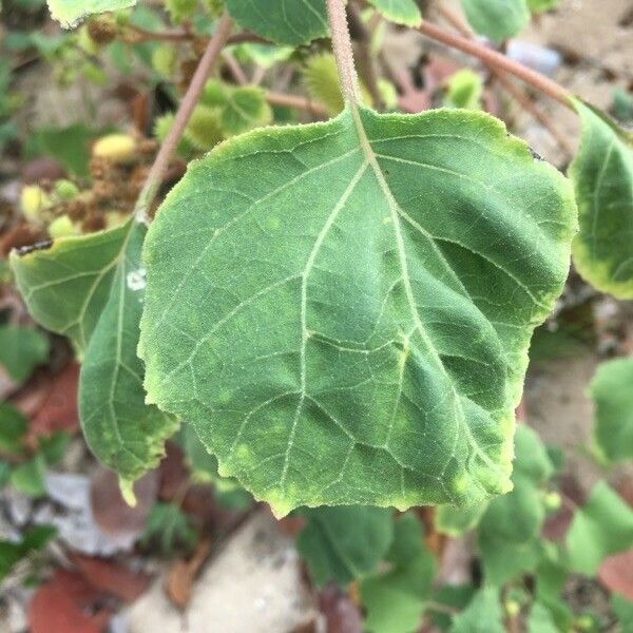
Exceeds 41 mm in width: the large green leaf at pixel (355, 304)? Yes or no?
Yes.
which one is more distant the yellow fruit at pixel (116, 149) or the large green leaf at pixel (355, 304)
My answer is the yellow fruit.
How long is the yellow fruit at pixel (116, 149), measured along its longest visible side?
Around 14 mm long.
